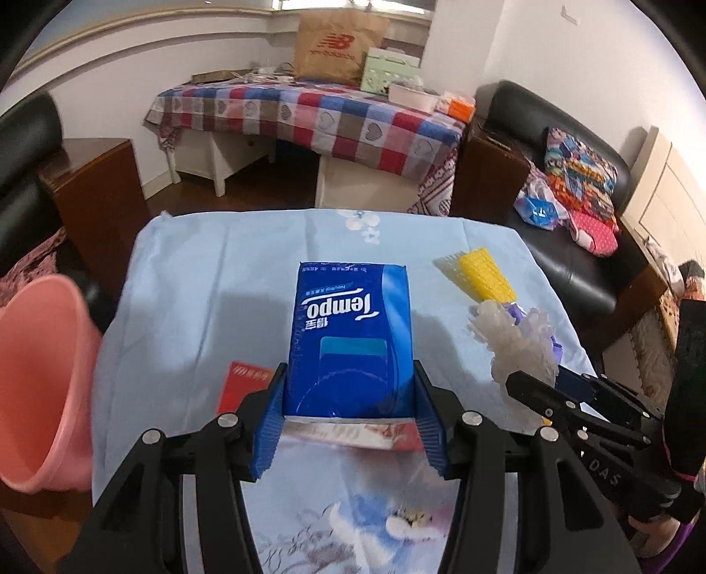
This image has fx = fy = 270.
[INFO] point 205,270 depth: 22.9 cm.
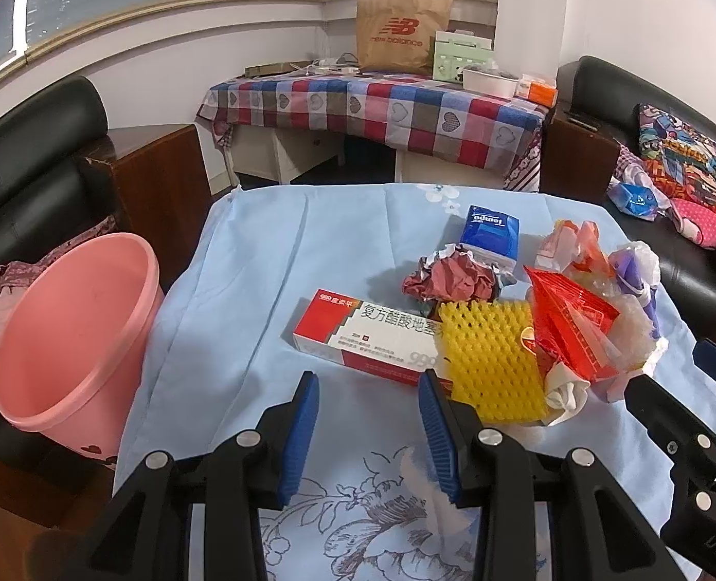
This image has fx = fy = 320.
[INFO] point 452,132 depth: 75.0 cm.
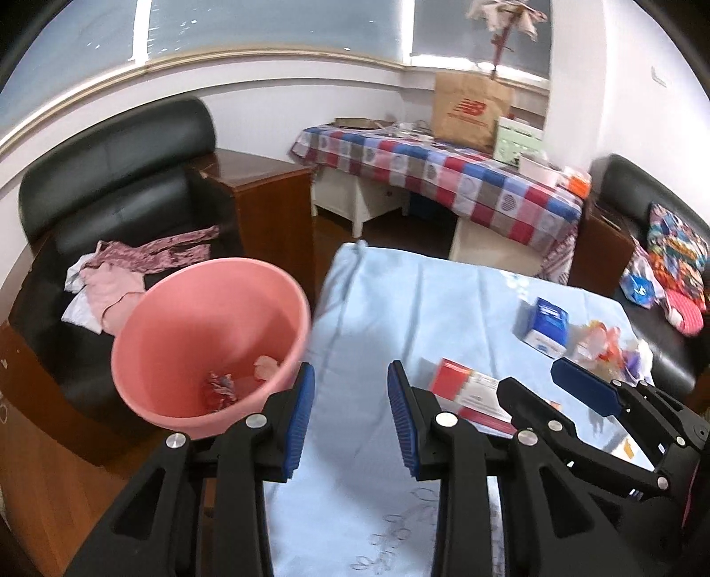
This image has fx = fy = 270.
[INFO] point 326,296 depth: 33.3 cm.
